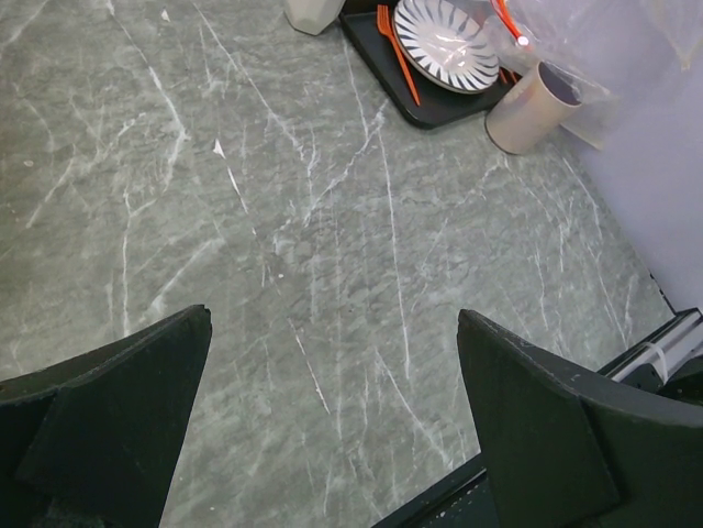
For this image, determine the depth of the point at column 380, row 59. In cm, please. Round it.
63cm

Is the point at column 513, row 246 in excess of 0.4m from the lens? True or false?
true

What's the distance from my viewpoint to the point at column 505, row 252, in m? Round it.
0.59m

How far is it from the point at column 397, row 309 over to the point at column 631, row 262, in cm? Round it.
45cm

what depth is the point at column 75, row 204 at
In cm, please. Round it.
40cm

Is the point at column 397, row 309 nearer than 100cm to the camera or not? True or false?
true

